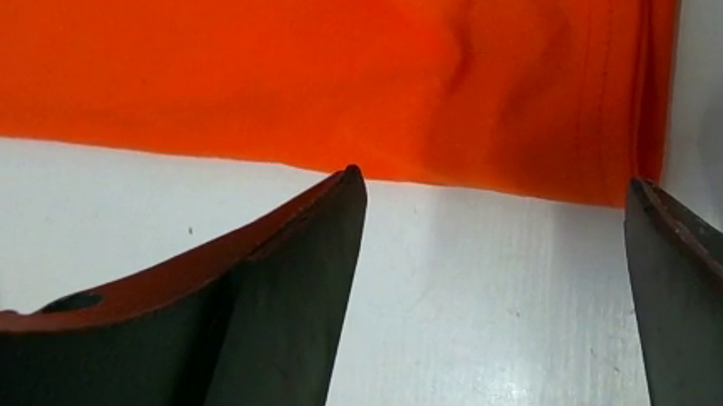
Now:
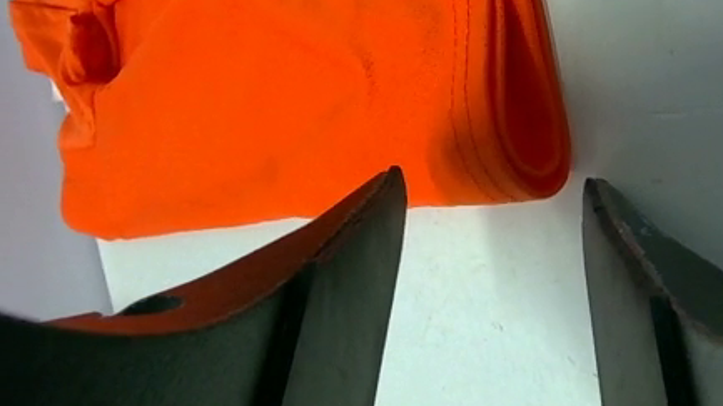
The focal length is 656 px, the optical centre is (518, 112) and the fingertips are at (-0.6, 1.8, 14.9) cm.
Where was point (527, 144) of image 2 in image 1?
[643, 164]
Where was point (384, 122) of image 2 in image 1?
[472, 105]
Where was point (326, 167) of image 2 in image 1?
[361, 127]
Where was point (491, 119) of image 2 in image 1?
[627, 141]
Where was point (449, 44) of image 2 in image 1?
[579, 60]
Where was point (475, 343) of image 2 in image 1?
[477, 324]
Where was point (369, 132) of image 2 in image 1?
[447, 109]
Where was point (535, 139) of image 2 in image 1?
[647, 161]
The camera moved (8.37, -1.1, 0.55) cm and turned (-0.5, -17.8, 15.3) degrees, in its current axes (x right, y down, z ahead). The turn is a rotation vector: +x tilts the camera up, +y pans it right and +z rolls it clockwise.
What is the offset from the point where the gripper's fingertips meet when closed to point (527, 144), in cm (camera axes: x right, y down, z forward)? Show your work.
Same point in image 1: (643, 164)
Lens distortion: small
Corrected for the turn = (643, 164) rotated by (0.5, 17.8, -15.3) degrees = (883, 96)
Disparity in x = 883 - 527 = 356 px
Pixels from centre = 883 - 518 = 365 px
Depth = (focal length * move right - pixels from centre * move ahead) / disparity = (656 * 8.37 - 365 * 0.55) / 356 = (5490.72 - 200.75) / 356 = 5289.97 / 356 = 14.9 cm
Right of the camera = (x - centre x) * depth / focal length = (527 - 518) * 14.9 / 656 = 0.2 cm
Down from the camera = (y - centre y) * depth / focal length = (144 - 112) * 14.9 / 656 = 0.7 cm
Offset = (right, down, depth) - fingertips = (0.2, 0.7, 14.9) - (-0.6, 1.8, 14.9) = (0.8, -1.1, 0.0) cm
If I closed now, would that point be between the fingertips? maybe
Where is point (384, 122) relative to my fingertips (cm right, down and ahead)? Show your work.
Same point in image 1: (472, 105)
Lens distortion: small
Corrected for the turn = (472, 105) rotated by (0.5, 17.8, -15.3) degrees = (675, 84)
Disparity in x = 675 - 384 = 291 px
Pixels from centre = 675 - 518 = 157 px
Depth = (focal length * move right - pixels from centre * move ahead) / disparity = (656 * 8.37 - 157 * 0.55) / 291 = (5490.72 - 86.35) / 291 = 5404.37 / 291 = 18.6 cm
Right of the camera = (x - centre x) * depth / focal length = (384 - 518) * 18.6 / 656 = -3.8 cm
Down from the camera = (y - centre y) * depth / focal length = (122 - 112) * 18.6 / 656 = 0.3 cm
Offset = (right, down, depth) - fingertips = (-3.8, 0.3, 18.6) - (-0.6, 1.8, 14.9) = (-3.2, -1.5, 3.7) cm
If I closed now, would that point be between the fingertips? no
